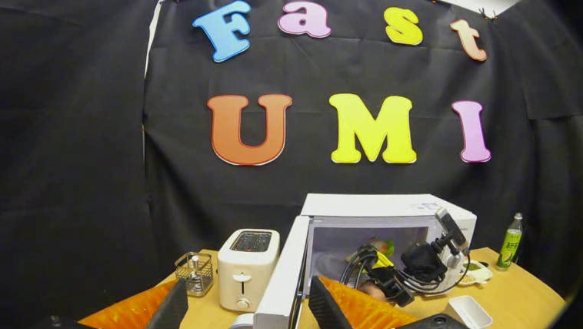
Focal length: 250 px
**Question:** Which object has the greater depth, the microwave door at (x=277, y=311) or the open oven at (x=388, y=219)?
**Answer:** open oven

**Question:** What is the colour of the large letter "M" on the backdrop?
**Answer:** Yellow

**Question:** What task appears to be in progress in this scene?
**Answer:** A robotic arm appears to be handling something at an open microwave.

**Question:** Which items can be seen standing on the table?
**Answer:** A toaster, a wire basket, an open microwave, a bottle and a small white container

